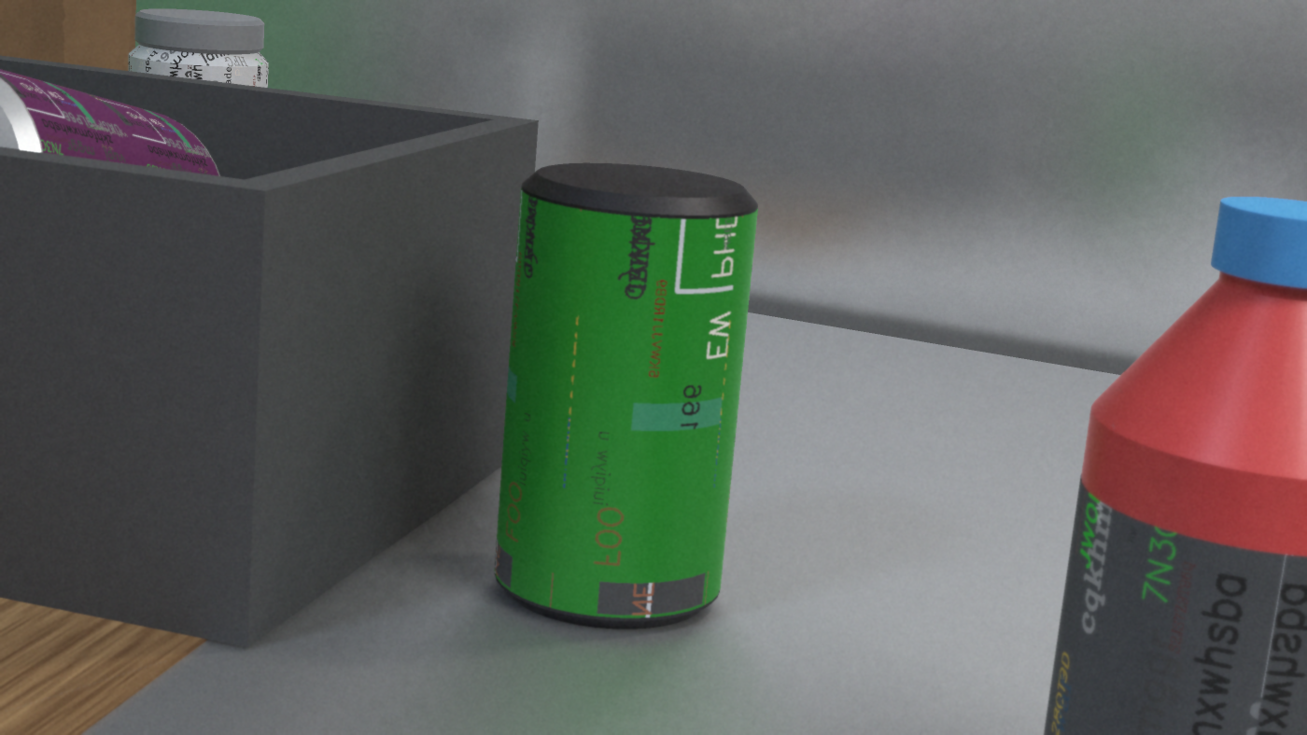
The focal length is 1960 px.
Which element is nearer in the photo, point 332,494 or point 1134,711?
point 1134,711

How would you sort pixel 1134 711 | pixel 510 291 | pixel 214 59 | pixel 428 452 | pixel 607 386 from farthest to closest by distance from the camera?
1. pixel 214 59
2. pixel 510 291
3. pixel 428 452
4. pixel 607 386
5. pixel 1134 711

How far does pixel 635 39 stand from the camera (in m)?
0.998

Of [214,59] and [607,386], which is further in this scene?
[214,59]

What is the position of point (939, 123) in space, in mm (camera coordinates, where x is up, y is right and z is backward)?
(118, 138, -945)

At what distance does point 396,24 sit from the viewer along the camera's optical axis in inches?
41.31

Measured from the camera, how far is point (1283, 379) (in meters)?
0.372

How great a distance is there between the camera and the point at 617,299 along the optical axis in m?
0.518

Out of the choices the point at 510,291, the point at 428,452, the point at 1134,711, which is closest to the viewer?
the point at 1134,711

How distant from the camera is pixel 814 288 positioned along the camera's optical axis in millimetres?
986

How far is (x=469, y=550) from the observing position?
0.597 metres

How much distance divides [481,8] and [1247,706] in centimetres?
73.0

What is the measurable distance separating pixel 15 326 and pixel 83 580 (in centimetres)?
6.9

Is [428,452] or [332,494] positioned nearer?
[332,494]

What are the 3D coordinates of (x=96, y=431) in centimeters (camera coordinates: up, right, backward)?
(-1.7, -14.5, -50.7)

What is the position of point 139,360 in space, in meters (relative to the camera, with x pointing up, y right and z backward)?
(0.002, -0.131, -0.499)

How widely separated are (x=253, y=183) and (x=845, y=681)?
7.96 inches

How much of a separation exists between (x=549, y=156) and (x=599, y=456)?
1.705ft

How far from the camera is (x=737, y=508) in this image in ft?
2.169

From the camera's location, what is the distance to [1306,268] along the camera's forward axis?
374 millimetres

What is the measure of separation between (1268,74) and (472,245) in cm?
43.4

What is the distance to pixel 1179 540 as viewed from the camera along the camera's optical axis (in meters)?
0.375

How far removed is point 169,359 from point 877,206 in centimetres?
52.9
